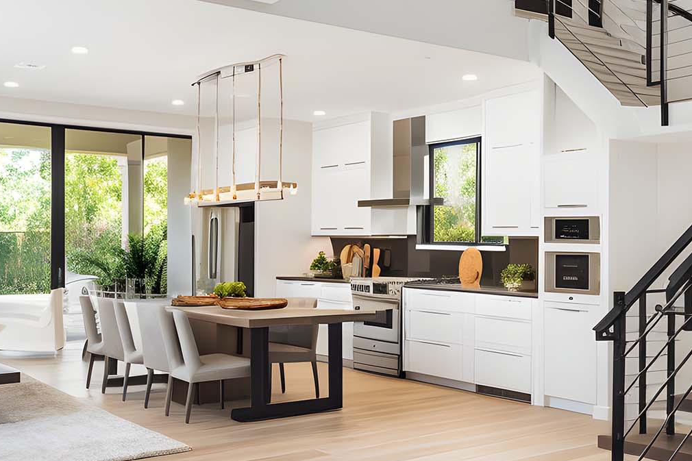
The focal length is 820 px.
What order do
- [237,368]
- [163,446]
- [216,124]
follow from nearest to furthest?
[163,446] < [237,368] < [216,124]

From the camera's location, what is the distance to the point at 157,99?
8.33m

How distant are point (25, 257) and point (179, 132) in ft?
7.32

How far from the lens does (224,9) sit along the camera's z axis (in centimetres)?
517

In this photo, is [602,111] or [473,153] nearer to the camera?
[602,111]

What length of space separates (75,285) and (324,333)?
282 cm

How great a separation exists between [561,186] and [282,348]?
254 cm

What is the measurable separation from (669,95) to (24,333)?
6.76 metres

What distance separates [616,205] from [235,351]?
3.18 metres

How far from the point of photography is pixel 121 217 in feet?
31.1

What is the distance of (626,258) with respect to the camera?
6223mm

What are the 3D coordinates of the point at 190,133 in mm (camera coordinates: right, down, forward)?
(-1822, -1126, 9684)

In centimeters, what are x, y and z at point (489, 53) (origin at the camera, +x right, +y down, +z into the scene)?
(106, -130, 616)

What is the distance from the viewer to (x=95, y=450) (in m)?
4.89

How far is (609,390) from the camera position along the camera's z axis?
6032 mm

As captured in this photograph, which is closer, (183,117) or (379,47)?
(379,47)

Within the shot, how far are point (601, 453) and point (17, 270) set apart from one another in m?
6.39

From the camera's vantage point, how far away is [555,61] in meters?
6.25

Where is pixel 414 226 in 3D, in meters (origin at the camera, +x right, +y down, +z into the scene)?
(0.72, -0.04, 8.73)

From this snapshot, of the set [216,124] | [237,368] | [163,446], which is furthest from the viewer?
[216,124]

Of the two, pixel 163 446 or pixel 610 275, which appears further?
pixel 610 275

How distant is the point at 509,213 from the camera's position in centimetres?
714

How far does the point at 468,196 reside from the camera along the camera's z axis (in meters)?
8.19
